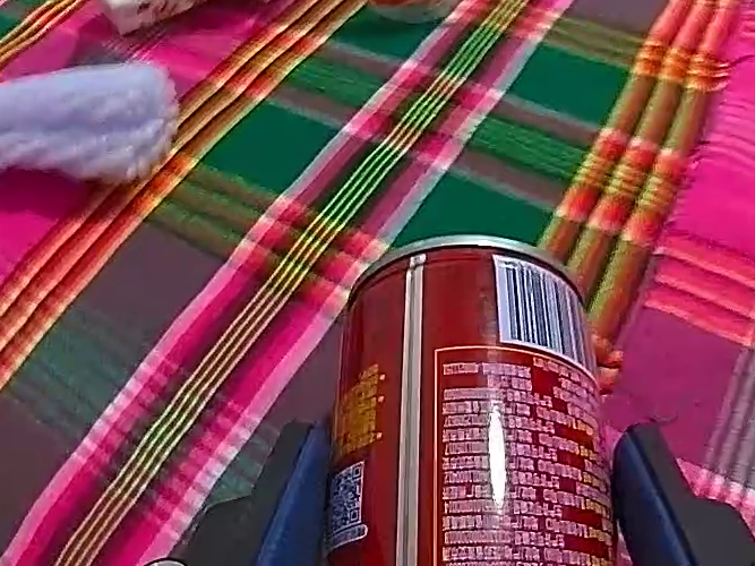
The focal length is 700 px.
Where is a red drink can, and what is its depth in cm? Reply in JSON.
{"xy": [478, 481], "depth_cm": 9.7}
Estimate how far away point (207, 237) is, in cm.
19.5
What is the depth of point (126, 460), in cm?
15.3
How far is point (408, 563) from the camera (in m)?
0.09
